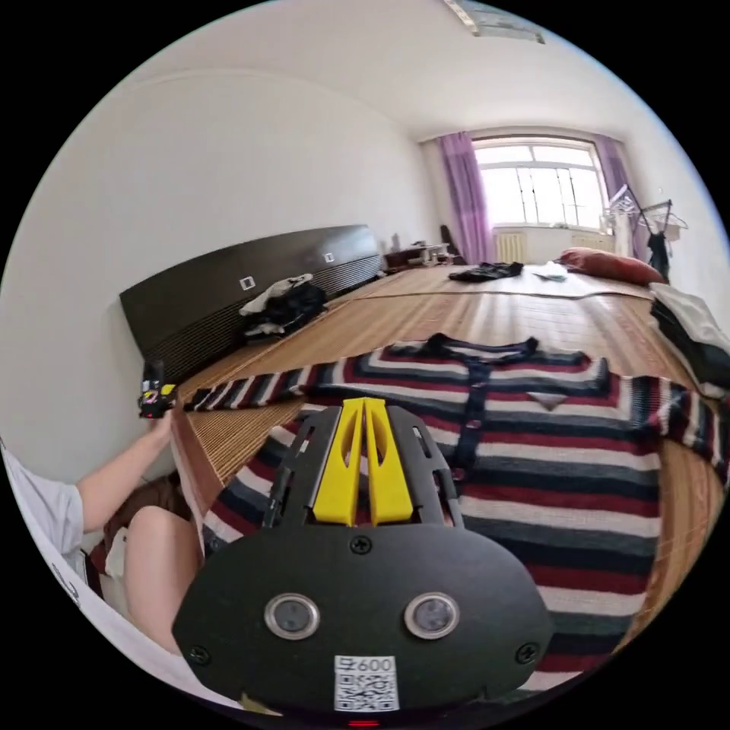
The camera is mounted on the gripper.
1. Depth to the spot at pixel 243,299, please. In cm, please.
About 112.2 centimetres
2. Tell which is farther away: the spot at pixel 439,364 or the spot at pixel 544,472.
The spot at pixel 439,364
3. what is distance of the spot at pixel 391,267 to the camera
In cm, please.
About 223.0 centimetres
